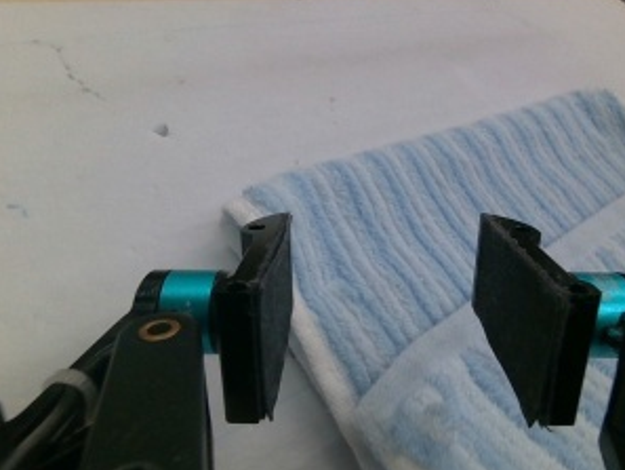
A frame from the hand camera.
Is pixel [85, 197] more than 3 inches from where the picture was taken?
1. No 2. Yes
2. Yes
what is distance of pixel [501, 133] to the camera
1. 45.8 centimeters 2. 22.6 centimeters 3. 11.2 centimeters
2. 22.6 centimeters
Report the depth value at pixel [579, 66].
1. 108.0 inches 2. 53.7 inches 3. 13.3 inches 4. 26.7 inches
3. 13.3 inches
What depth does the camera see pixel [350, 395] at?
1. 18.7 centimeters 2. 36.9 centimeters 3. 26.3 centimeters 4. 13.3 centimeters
4. 13.3 centimeters
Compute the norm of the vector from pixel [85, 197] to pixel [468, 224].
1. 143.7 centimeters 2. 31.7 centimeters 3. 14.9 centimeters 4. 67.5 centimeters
3. 14.9 centimeters
